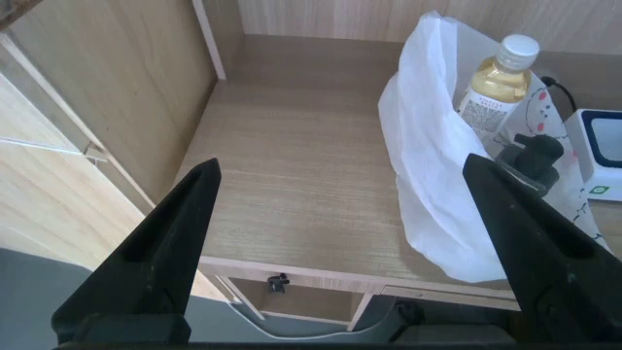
Operator: Determine the vector, in cm, from the camera's origin to the bottle, with components along x right, y up, z backward.
Robot: [21.9, 10.6, -36.9]
